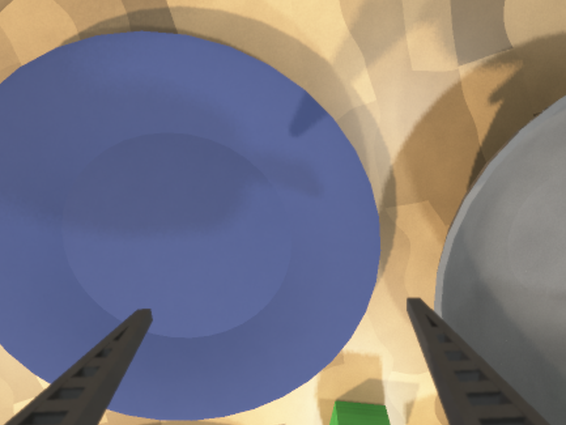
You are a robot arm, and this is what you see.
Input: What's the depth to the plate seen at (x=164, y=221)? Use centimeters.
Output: 19.8 centimeters
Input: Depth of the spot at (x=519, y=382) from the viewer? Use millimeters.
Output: 200 millimeters
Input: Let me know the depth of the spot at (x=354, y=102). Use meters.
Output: 0.178 meters
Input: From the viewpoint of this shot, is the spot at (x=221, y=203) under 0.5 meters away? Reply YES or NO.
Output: YES
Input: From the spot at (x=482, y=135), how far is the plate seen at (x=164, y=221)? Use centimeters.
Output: 15.9 centimeters
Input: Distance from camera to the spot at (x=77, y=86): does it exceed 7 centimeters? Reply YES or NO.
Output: YES
